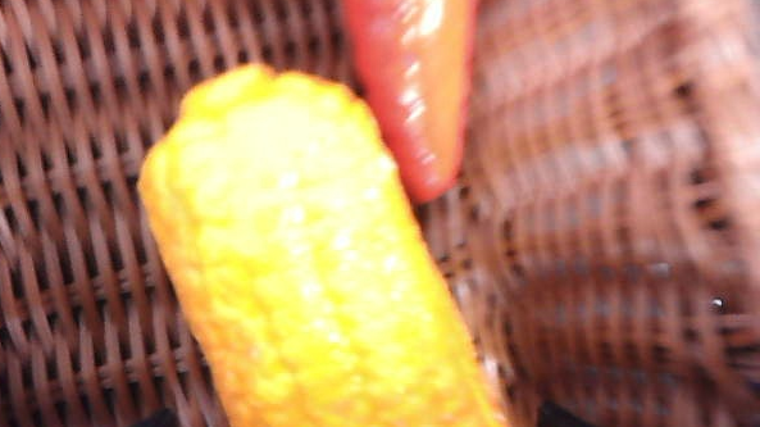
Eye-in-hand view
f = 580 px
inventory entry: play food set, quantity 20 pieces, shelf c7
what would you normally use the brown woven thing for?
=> holding or carrying things
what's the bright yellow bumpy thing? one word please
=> corn
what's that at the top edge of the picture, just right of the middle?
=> it's a shiny red-orange object that tapers to a rounded tip.
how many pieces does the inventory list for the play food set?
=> 20 pieces
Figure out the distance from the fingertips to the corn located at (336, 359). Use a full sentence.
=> The corn located at (336, 359) is located 4 cm from the end effector's fingertips.
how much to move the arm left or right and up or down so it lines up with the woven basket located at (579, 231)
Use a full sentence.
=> To center the woven basket located at (579, 231) on the tool axis, the gripper moves 4 cm right and 4 cm up.
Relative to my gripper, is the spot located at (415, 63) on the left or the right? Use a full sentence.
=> Horizontally, the spot located at (415, 63) is offset from the gripper to the right.
